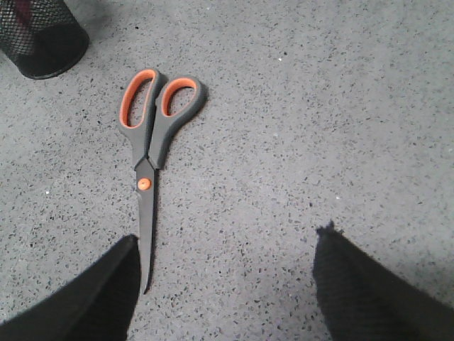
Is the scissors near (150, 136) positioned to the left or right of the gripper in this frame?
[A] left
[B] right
[A] left

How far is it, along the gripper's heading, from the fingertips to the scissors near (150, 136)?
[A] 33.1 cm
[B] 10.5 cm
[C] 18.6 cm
[C] 18.6 cm

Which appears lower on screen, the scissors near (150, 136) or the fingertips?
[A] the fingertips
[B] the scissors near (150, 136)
[A] the fingertips

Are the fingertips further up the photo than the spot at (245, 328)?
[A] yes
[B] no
[A] yes

